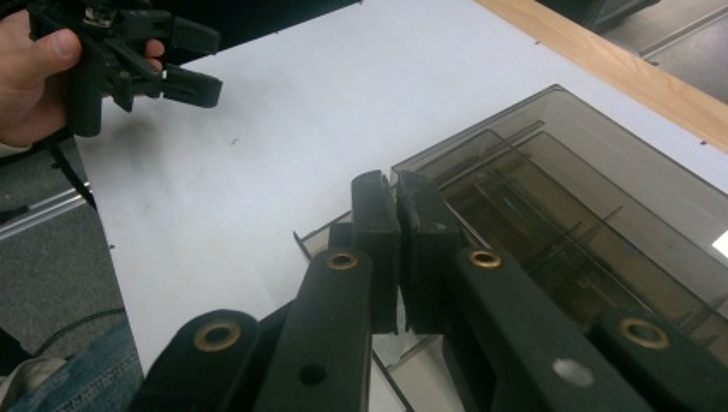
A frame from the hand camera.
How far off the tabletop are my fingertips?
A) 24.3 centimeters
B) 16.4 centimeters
B

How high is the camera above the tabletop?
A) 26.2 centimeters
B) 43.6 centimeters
A

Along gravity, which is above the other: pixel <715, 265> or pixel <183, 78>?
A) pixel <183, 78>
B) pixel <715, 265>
A

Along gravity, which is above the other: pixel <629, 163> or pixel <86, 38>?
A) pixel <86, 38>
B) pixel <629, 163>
A

